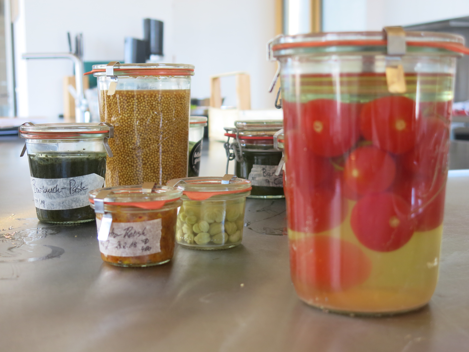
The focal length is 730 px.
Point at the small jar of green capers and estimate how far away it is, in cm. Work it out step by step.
Position in the image: (211, 211)
Endpoints: (193, 248), (230, 175)
Apparent size = √((230 - 193)² + (248 - 175)²) = 82 px
Actual size ≈ 7.4 cm
Distance = focal length × actual size / apparent size = 730 × 7.4 / 82 = 65.9 cm
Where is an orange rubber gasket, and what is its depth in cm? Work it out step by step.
Position in the image: (149, 71)
Endpoints: (84, 73), (193, 71)
Apparent size = √((193 - 84)² + (73 - 71)²) = 109 px
Actual size ≈ 11.0 cm
Distance = focal length × actual size / apparent size = 730 × 11.0 / 109 = 73.7 cm
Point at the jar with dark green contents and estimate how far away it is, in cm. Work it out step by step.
Position in the image: (66, 167)
Endpoints: (61, 223), (69, 123)
Apparent size = √((69 - 61)² + (223 - 123)²) = 100 px
Actual size ≈ 10.0 cm
Distance = focal length × actual size / apparent size = 730 × 10.0 / 100 = 73.0 cm
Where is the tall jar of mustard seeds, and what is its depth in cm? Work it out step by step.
Position in the image: (145, 120)
Endpoints: (141, 64), (149, 180)
Apparent size = √((149 - 141)² + (180 - 64)²) = 116 px
Actual size ≈ 11.9 cm
Distance = focal length × actual size / apparent size = 730 × 11.9 / 116 = 74.9 cm
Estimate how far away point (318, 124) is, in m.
0.512
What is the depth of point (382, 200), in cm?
51.2
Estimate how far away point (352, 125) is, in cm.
50.6
